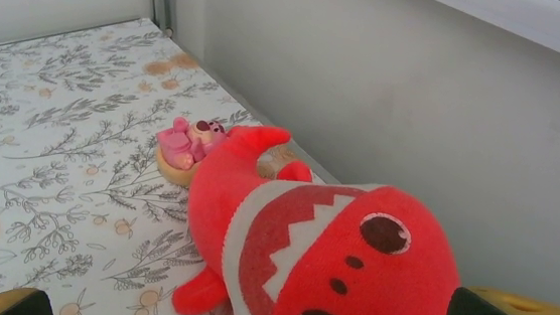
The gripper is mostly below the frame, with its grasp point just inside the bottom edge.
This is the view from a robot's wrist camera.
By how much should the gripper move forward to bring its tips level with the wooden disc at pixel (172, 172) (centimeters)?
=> 21.6 cm
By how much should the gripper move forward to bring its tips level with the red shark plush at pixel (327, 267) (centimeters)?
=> 7.0 cm
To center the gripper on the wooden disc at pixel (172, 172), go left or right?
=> left
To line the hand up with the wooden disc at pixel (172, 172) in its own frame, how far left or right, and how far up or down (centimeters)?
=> left by 6.1 cm, then down by 7.6 cm
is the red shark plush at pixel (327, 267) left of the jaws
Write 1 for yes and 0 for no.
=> 0
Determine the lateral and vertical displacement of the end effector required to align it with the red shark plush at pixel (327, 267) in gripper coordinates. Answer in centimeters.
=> right by 3.5 cm, then down by 4.8 cm
